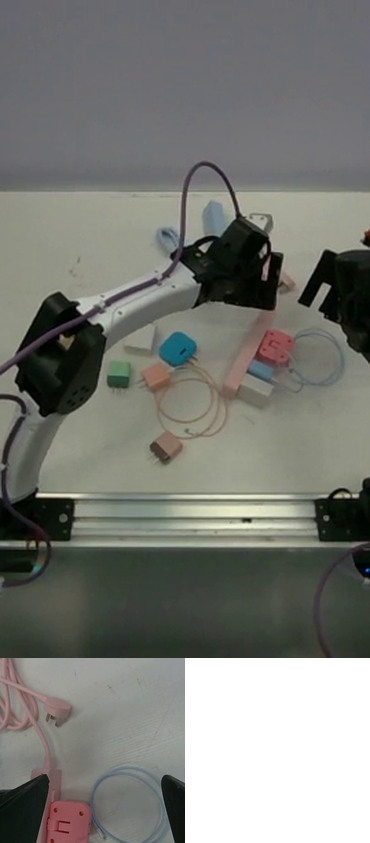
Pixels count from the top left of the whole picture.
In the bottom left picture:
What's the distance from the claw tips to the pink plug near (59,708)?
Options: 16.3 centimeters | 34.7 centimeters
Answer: 16.3 centimeters
